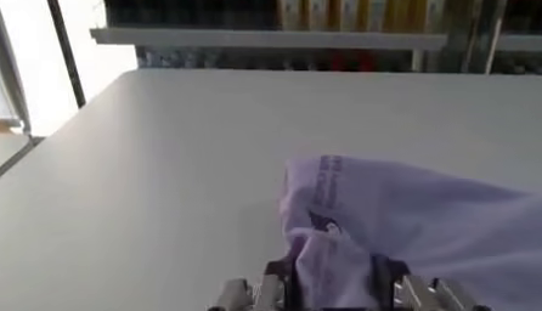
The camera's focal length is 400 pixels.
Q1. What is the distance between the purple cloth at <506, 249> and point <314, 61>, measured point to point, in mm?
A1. About 1067 millimeters.

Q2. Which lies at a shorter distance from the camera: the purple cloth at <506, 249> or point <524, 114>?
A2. Closer: the purple cloth at <506, 249>

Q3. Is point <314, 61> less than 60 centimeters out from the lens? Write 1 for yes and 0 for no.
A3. 0

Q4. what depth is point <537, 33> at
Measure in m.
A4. It's about 1.001 meters away.

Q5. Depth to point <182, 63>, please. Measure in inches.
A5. It's 48.4 inches away.

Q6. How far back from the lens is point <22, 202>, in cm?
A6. Roughly 30.3 centimeters.

